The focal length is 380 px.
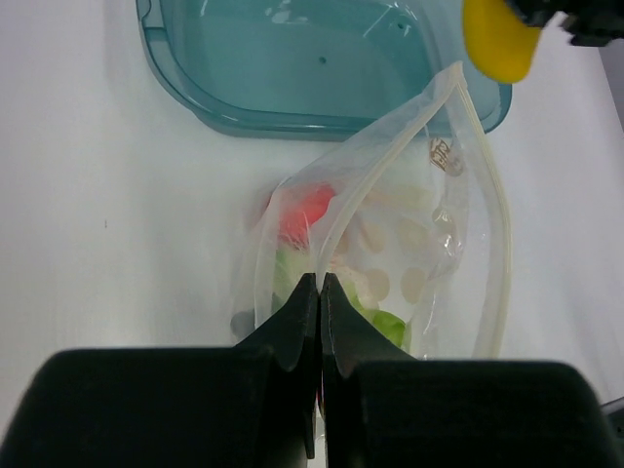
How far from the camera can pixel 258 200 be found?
367mm

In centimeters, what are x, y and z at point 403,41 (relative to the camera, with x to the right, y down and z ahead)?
(10.9, -24.5, 47.9)

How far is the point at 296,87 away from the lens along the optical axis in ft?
1.344

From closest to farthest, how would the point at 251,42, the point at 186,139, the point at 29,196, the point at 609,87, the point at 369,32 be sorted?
the point at 29,196 < the point at 186,139 < the point at 251,42 < the point at 369,32 < the point at 609,87

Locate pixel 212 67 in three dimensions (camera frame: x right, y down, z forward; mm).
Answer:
(-105, -167, 379)

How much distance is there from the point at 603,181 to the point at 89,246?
0.671 m

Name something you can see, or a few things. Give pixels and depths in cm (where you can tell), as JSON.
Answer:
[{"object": "zip-top bag", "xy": [409, 223]}, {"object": "table", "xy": [98, 196], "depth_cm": 31.7}, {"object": "red apple", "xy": [303, 210]}]

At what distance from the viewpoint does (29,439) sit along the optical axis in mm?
30

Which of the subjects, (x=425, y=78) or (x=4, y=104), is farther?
(x=425, y=78)

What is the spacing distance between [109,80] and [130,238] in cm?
14.7

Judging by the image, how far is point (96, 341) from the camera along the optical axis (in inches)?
11.60

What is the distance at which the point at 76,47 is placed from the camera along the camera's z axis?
33.6 cm

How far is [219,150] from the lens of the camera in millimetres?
363

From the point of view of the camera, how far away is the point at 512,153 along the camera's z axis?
50.8cm

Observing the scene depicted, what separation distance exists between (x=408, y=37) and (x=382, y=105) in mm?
115

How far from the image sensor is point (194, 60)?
1.226 feet

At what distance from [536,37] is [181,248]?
32.9 cm

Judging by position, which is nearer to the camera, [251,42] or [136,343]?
[136,343]
